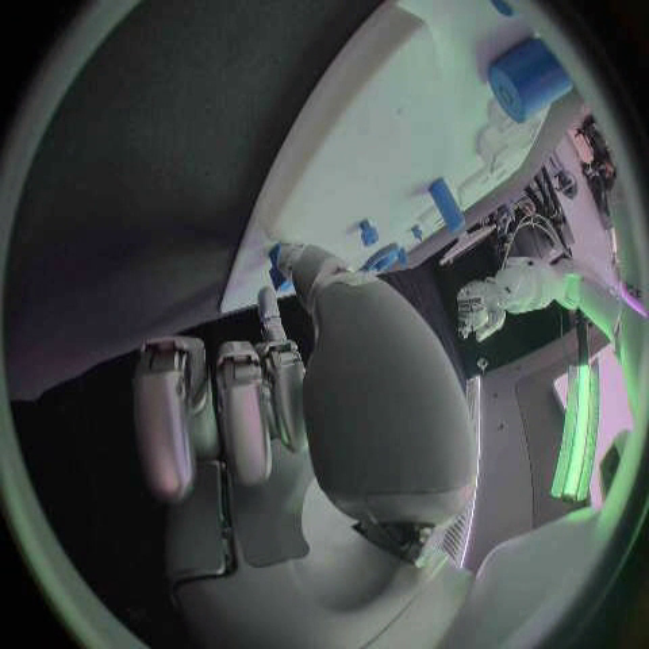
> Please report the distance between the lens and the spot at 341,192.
3.4 in
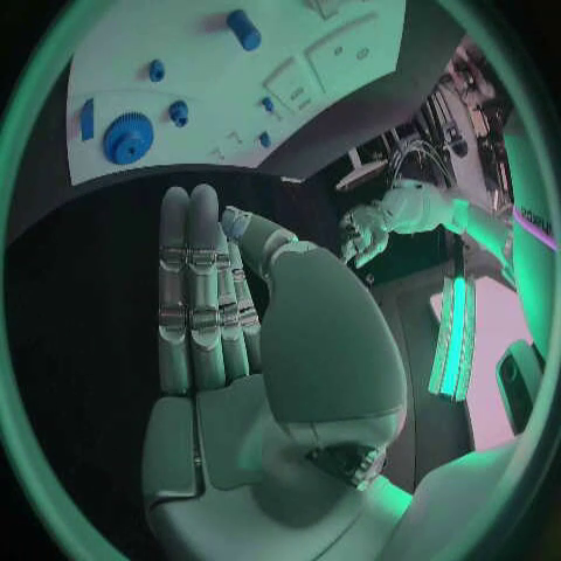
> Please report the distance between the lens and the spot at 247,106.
7.2 in
